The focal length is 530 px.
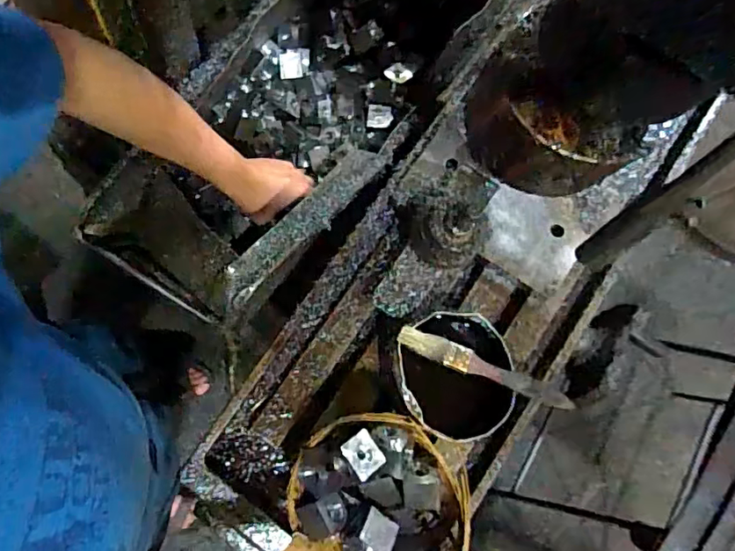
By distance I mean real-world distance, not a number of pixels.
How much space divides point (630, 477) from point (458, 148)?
4.154 ft

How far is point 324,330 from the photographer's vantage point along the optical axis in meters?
0.520

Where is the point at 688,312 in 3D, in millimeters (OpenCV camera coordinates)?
(838, 95, 1632)

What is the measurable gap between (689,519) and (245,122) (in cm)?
83.6

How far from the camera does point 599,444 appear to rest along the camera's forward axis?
1.543 m

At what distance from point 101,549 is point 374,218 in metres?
0.378

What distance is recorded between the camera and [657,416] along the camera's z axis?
60.60 inches

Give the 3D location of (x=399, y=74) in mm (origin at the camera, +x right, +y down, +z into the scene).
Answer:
(37, -261, 703)

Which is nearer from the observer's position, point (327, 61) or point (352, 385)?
point (352, 385)

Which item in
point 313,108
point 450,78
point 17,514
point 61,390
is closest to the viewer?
point 17,514

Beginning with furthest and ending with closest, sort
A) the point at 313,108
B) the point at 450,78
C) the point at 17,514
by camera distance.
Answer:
1. the point at 313,108
2. the point at 450,78
3. the point at 17,514

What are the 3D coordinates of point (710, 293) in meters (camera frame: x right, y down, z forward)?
(0.896, 0.042, 1.642)

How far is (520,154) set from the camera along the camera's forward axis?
0.395 meters

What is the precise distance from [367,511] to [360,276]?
8.50 inches

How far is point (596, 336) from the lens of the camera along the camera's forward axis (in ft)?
2.524

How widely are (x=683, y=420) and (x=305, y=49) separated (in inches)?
53.54

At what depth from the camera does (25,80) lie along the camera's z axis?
0.265 metres

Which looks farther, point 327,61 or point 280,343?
point 327,61

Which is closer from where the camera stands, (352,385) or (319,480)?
(319,480)

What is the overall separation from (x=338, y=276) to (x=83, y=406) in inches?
11.04

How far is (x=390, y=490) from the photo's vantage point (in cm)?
43.6

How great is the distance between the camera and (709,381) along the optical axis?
4.956 feet

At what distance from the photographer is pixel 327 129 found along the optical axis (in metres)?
0.667
